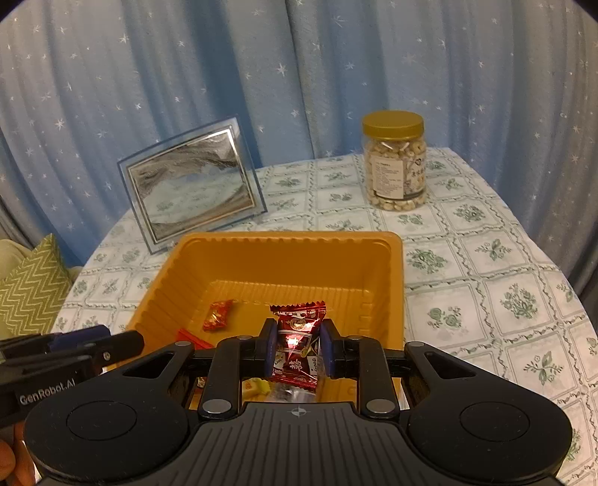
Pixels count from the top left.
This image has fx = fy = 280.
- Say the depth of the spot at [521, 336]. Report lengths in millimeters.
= 219
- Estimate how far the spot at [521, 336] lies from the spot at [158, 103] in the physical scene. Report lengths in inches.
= 32.5
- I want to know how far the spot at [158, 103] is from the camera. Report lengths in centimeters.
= 55.7
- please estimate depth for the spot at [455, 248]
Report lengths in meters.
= 0.329
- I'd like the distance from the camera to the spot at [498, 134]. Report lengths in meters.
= 0.577
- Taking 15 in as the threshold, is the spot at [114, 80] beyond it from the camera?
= yes
